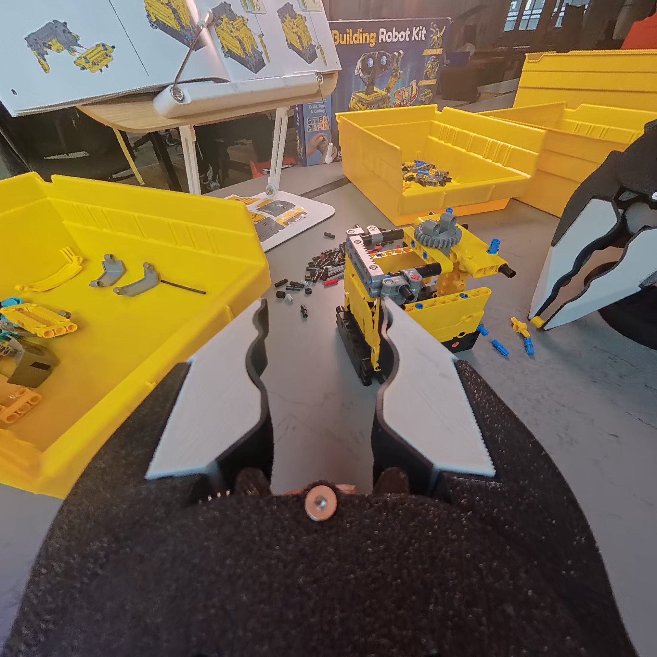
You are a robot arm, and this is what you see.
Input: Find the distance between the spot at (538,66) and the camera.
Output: Roughly 0.568 m.
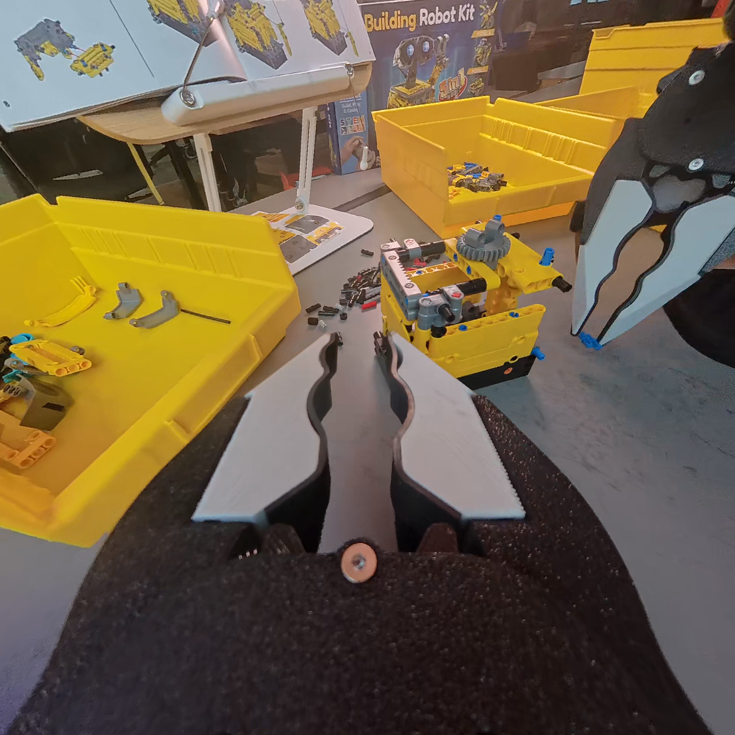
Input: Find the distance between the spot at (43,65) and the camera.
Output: Roughly 0.197 m.
